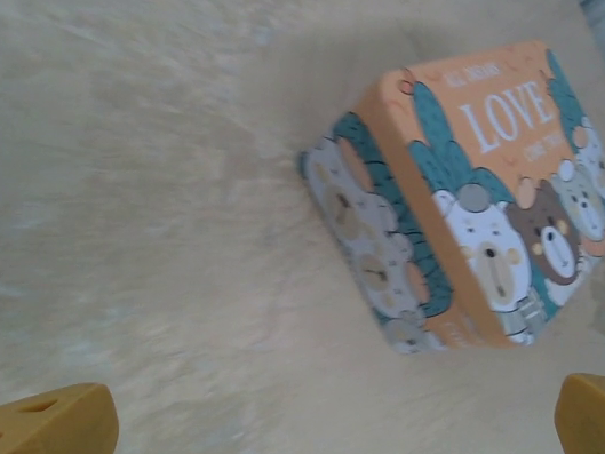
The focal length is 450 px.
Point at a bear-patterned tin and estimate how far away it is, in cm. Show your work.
Pixel: (467, 189)
Endpoints: (405, 69), (541, 331)
Span in the image = sqrt((541 - 405)^2 + (331 - 69)^2) = 295 px
Real span: about 12.6 cm
Depth = focal length * real span / span in the image = 450 * 12.6 / 295 = 19.2 cm
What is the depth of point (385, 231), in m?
0.205
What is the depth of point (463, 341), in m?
0.198
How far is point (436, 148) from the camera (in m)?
0.186
